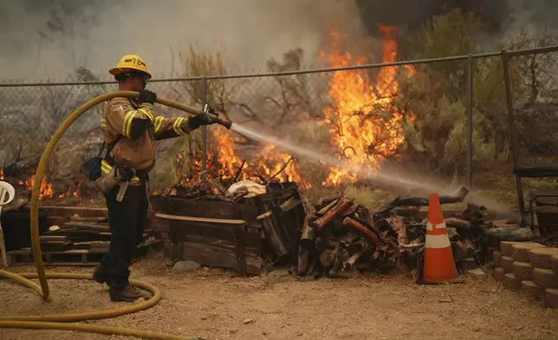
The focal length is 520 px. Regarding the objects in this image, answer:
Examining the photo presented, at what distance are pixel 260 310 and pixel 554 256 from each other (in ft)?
9.00

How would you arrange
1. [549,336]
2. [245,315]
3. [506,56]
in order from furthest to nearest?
[506,56], [245,315], [549,336]

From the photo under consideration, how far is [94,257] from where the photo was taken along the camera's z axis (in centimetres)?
736

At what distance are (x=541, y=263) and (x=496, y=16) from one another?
9415 millimetres

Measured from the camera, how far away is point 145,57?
13852 millimetres

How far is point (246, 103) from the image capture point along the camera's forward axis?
1147 centimetres

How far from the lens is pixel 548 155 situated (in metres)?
9.60

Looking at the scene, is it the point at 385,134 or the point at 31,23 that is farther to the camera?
the point at 31,23

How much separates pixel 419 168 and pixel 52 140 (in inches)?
283

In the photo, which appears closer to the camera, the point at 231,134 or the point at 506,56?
the point at 506,56

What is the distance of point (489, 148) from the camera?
958cm

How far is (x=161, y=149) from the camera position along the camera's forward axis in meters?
10.9

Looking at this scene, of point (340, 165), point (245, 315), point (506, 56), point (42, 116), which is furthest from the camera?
point (42, 116)

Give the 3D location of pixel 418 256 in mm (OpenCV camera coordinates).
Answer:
(1655, 1020, 6152)

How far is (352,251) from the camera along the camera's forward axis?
626cm

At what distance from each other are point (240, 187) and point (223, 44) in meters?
7.64

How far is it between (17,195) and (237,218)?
4.70 metres

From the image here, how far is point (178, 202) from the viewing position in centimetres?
691

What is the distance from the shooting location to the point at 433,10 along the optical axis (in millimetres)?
13070

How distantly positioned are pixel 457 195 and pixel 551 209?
52.3 inches

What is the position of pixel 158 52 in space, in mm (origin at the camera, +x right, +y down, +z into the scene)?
(-3183, -3114, 13797)

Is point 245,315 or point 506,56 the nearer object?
point 245,315

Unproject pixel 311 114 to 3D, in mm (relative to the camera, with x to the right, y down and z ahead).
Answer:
(686, -1161, 10977)
